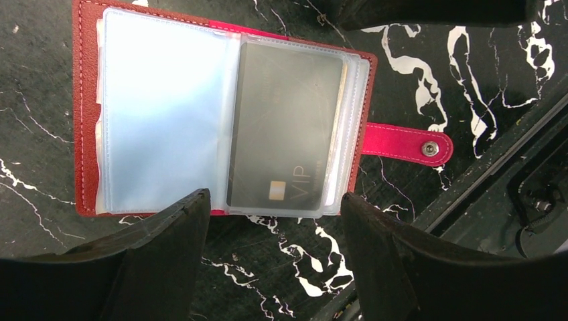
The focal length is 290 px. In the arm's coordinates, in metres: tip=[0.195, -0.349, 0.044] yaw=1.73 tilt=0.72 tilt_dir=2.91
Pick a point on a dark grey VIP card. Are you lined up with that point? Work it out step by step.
Dark grey VIP card: pixel (291, 79)
Spot straight below the gripper: (267, 191)
Gap right in the picture: about 0.012 m
Gap up in the picture: about 0.059 m
Picture right, in the arm's axes = (cos(yaw), sin(yaw)) = (cos(1.73), sin(1.73)) = (-0.159, 0.987)
Picture up, in the arm's axes = (-sin(yaw), cos(yaw)) = (-0.987, -0.159)
Move = gap right * picture right + gap up * picture up = 0.012 * (-0.159, 0.987) + 0.059 * (-0.987, -0.159) = (-0.060, 0.002) m
Target = tip + move = (0.195, -0.349) + (-0.060, 0.002) = (0.135, -0.347) m
Length of the move = sqrt((-0.060)^2 + 0.002^2) = 0.060 m
Lined up (within 0.02 m)? 0.060 >= 0.02, so no
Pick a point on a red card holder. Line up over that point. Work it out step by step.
Red card holder: pixel (387, 140)
Spot straight below the gripper: (267, 191)
Gap right in the picture: about 0.086 m
Gap up in the picture: about 0.022 m
Picture right, in the arm's axes = (cos(yaw), sin(yaw)) = (cos(1.73), sin(1.73)) = (-0.159, 0.987)
Picture up, in the arm's axes = (-sin(yaw), cos(yaw)) = (-0.987, -0.159)
Move = gap right * picture right + gap up * picture up = 0.086 * (-0.159, 0.987) + 0.022 * (-0.987, -0.159) = (-0.035, 0.081) m
Target = tip + move = (0.195, -0.349) + (-0.035, 0.081) = (0.160, -0.268) m
Length of the move = sqrt((-0.035)^2 + 0.081^2) = 0.088 m
Already lined up (within 0.02 m)? 0.088 >= 0.02, so no
